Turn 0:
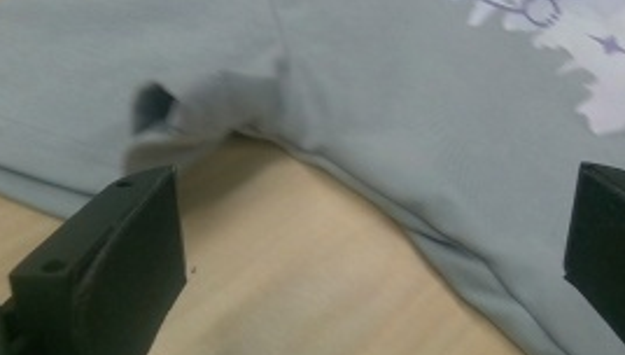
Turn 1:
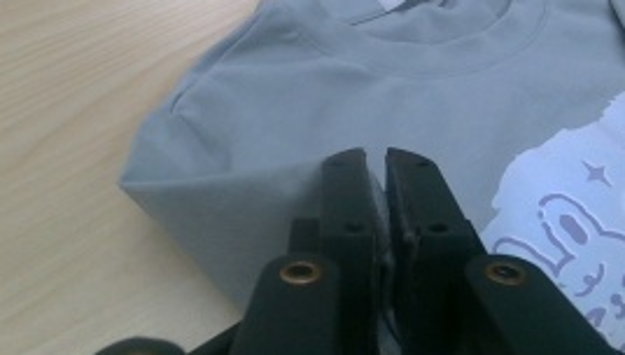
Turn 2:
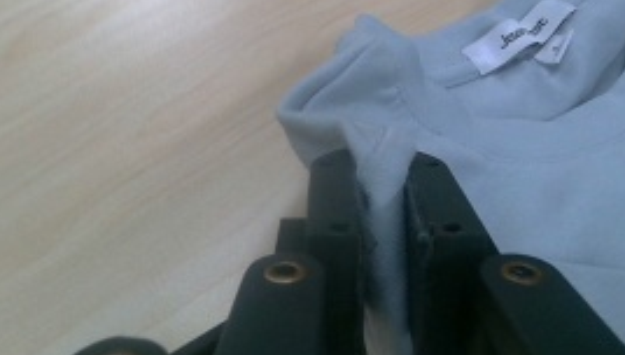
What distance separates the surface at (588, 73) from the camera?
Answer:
It's about 20.0 centimetres away.
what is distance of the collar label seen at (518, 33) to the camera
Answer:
About 20.7 centimetres.
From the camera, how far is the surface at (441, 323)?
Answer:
About 8.1 centimetres.
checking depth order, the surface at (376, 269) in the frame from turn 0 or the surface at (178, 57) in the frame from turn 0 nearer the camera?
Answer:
The surface at (376, 269) in the frame from turn 0 is the nearer one.
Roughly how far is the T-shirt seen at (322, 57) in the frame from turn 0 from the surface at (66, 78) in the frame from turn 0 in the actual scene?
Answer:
Somewhere around 9.1 centimetres.
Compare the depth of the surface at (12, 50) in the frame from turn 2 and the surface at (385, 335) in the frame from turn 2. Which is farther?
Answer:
The surface at (12, 50) in the frame from turn 2 is further.
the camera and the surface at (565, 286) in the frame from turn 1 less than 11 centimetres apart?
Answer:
nope
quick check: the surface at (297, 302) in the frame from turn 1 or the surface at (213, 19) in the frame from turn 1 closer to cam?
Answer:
The surface at (297, 302) in the frame from turn 1 is nearer.
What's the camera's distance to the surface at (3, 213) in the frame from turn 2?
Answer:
I'd say 16.6 centimetres.
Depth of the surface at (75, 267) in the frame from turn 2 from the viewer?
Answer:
16.0 centimetres, roughly.
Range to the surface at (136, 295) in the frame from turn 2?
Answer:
15.7 centimetres from the camera.
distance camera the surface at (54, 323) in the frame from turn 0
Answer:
Looks like 6.2 centimetres.
